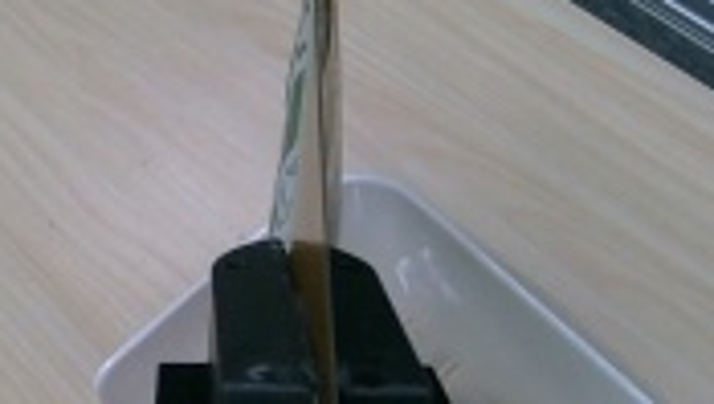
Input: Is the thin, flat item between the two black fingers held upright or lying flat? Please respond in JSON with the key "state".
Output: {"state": "upright"}
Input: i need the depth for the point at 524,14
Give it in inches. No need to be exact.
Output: 18
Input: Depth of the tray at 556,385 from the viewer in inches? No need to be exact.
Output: 12
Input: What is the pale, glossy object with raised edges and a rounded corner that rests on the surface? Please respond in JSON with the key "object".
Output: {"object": "tray"}
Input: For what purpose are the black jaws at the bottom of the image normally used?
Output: Gripping and holding objects
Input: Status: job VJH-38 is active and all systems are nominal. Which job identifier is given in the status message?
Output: VJH-38
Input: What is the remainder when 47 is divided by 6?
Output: The remainder is 5.
